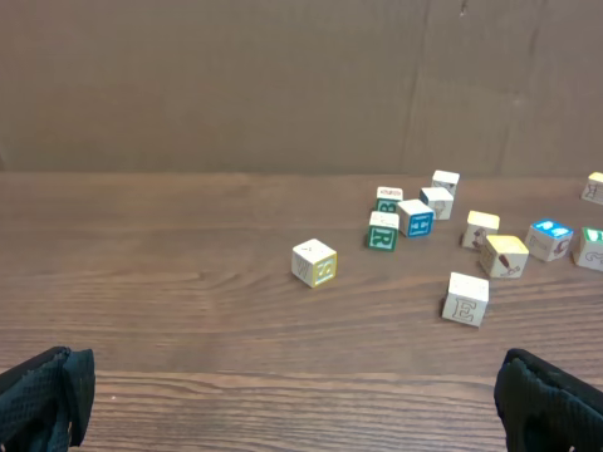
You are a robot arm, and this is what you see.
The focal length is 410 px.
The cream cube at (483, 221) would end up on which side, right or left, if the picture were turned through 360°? right
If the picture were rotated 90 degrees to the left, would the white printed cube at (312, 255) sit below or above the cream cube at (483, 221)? below
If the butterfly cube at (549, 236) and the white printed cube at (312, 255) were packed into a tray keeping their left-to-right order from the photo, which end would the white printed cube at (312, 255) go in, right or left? left
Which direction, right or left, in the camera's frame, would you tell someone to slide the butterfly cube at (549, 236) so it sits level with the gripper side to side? left
